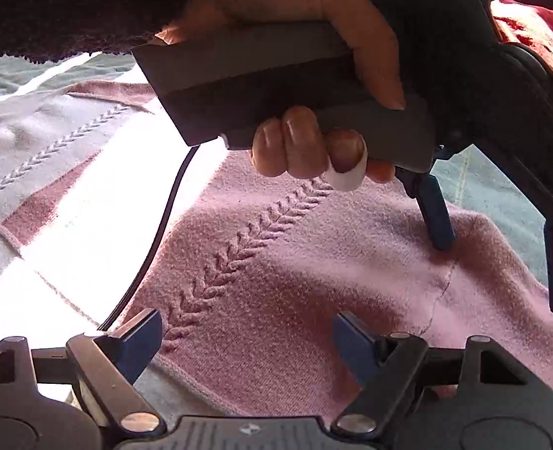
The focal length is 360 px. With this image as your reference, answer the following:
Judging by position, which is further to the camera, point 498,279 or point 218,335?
point 498,279

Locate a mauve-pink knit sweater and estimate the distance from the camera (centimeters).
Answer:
(261, 257), 21.8 centimeters

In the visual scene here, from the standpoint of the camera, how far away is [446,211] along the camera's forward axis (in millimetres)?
229

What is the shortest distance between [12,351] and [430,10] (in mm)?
190

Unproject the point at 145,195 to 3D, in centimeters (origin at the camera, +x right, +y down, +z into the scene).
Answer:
(-9.6, -2.2, 25.8)

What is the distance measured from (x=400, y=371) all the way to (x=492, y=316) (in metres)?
0.172

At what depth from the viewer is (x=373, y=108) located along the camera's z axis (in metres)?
0.155

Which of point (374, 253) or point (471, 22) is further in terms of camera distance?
point (374, 253)

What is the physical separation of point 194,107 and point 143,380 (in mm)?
133

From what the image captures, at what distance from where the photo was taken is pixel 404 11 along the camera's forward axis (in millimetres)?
135

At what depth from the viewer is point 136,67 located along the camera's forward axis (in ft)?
1.617

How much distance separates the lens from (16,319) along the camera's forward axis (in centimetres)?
17.7

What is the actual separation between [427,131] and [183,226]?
0.520 ft

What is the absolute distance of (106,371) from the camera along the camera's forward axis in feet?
0.234

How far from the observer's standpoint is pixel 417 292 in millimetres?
212

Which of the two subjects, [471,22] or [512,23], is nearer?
[471,22]

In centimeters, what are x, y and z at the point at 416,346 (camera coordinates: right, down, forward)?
(3.7, 3.1, 8.7)

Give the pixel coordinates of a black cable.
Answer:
[160, 229]

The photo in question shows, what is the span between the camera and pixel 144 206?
9.83 inches
